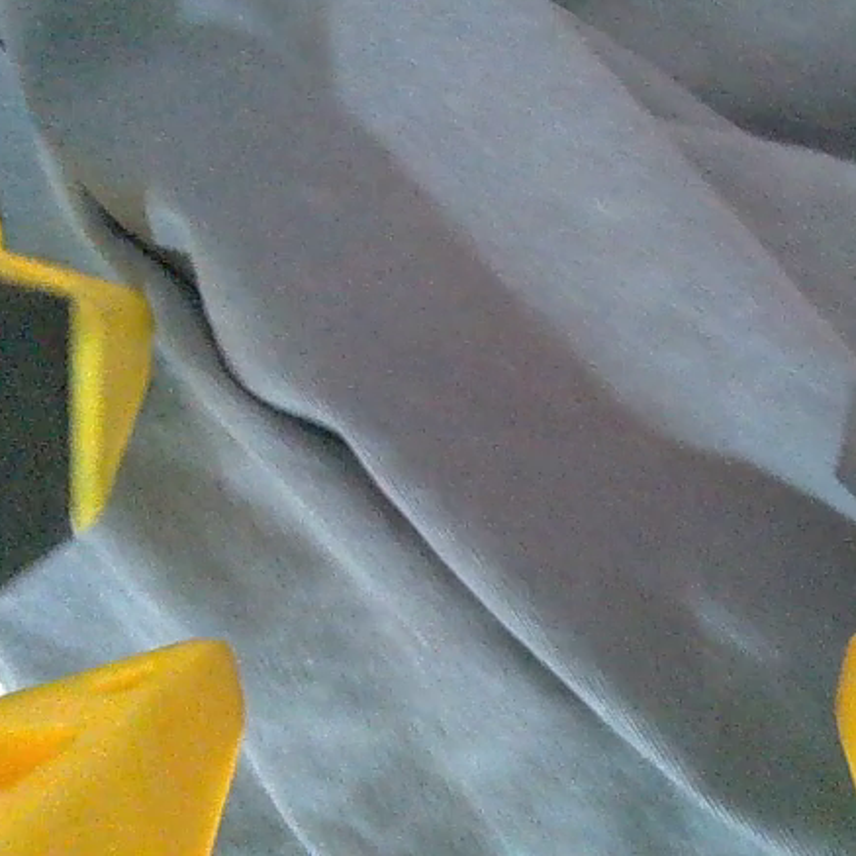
the cloth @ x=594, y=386 gripper-relative location = right by 0.9 cm, up by 1.9 cm, forward by 4.1 cm
